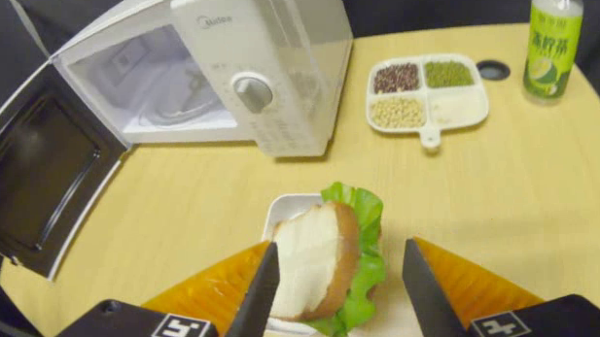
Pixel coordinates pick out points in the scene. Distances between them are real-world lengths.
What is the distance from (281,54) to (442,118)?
213 millimetres

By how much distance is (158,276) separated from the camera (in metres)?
0.341

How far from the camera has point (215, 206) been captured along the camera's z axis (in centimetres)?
38.0

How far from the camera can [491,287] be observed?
0.304 feet

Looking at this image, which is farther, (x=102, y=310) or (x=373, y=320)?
(x=373, y=320)

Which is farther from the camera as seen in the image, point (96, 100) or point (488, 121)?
point (96, 100)

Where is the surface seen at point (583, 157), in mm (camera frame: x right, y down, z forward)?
(307, 3, 234)

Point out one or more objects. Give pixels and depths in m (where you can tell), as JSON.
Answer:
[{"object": "sandwich", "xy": [321, 253]}, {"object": "green bottle", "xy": [553, 30], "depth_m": 0.209}]

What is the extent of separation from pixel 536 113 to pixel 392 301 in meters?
0.298

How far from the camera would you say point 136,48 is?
0.489 metres

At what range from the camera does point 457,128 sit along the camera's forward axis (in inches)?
13.07

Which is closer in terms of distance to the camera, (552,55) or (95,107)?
(552,55)

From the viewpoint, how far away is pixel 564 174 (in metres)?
0.237

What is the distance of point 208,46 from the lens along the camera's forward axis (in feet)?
0.801

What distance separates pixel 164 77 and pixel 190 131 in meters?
0.204

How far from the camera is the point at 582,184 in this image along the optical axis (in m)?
0.221

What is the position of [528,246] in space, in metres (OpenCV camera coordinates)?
(0.200, 0.090, 0.218)

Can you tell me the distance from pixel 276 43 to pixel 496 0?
0.534 m
